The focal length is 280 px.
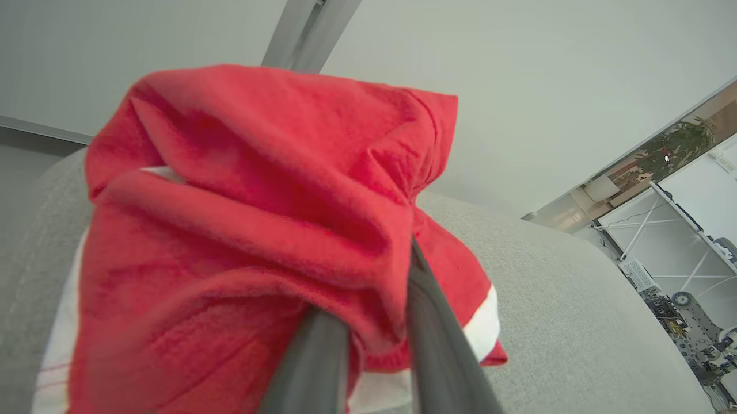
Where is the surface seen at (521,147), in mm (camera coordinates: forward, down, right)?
(702, -148, 387)

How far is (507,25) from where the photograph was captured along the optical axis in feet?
1.451

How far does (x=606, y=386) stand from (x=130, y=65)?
0.636 meters

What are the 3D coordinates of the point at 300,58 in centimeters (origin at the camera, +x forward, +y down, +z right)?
(40.7, -21.5, -9.7)

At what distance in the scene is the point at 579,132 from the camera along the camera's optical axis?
71.4 centimetres

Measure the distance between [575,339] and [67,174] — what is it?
1.398ft

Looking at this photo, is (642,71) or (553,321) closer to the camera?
(553,321)

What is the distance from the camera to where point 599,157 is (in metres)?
0.840

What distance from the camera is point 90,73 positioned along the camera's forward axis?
1.124 ft

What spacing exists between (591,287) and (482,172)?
1.293 feet

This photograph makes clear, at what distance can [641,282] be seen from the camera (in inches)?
99.24

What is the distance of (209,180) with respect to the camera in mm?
85

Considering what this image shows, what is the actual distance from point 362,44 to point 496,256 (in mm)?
346

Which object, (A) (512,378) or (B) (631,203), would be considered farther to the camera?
(B) (631,203)

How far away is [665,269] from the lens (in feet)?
8.298

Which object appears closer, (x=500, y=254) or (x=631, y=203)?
(x=500, y=254)

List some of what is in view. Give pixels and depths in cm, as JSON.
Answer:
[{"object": "potted plant", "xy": [682, 144], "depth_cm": 282.1}]

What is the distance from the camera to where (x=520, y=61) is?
0.502 m
